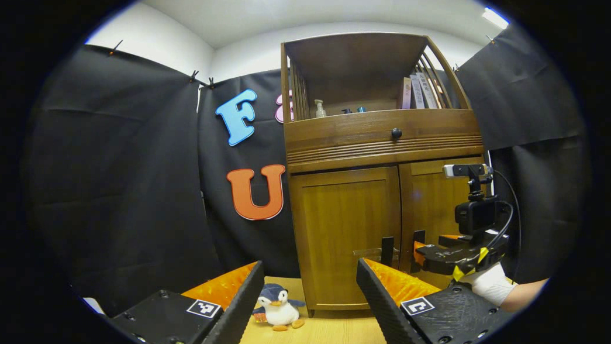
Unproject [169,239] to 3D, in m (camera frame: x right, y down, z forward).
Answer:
(-0.593, 0.318, 0.599)

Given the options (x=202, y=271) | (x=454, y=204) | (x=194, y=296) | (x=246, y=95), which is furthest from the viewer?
(x=246, y=95)

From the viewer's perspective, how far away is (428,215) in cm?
38.6

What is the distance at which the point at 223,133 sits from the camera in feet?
3.028

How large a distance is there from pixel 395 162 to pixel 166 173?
0.873 meters

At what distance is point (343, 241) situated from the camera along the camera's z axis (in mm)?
433

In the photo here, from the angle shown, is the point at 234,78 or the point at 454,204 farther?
the point at 234,78

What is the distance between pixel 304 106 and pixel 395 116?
0.382 m

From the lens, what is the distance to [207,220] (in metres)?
0.891

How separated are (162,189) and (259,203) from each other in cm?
47.6

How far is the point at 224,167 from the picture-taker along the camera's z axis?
90.1 centimetres

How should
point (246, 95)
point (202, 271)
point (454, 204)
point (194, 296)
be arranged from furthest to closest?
point (246, 95) → point (202, 271) → point (454, 204) → point (194, 296)

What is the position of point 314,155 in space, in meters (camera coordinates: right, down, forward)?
(0.022, -0.045, 0.441)

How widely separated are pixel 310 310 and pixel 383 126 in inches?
27.46

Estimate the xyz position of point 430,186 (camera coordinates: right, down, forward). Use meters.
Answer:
(0.305, 0.036, 0.386)

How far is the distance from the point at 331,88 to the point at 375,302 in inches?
34.61

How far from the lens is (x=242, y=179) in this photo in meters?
0.890

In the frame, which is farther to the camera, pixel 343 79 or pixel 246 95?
pixel 246 95

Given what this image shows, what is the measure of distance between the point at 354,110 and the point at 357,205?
22.01 inches

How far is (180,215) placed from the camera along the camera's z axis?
0.690 metres

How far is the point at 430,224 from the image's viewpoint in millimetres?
384

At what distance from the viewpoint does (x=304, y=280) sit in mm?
460
